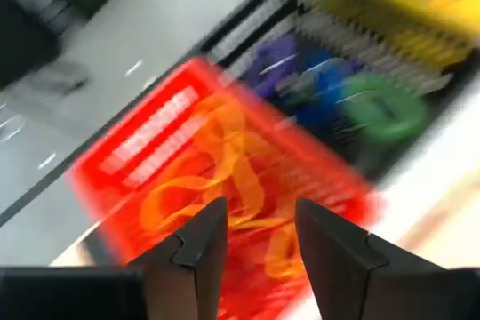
teleop check: sideways distance from claw to the red basket at [216, 178]?
=> Left: 1.0 inches
In gripper-forward terms, how far away is the red basket at [216, 178] from the tips?
=> 3.6 inches
